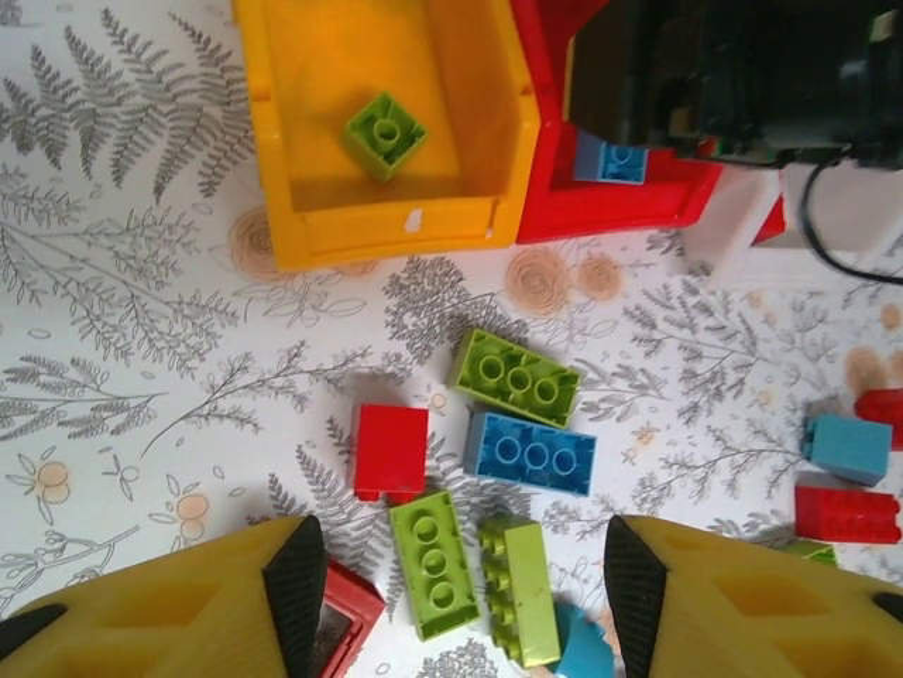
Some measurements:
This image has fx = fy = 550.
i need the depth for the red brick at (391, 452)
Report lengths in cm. 25 cm
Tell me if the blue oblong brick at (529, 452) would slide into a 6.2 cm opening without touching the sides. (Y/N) Y
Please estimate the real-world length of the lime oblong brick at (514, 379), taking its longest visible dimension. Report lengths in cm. 7 cm
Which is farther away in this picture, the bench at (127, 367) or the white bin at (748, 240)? The white bin
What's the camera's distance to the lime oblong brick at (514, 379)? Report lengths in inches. 11 in
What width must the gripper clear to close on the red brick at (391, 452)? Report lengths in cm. 3 cm
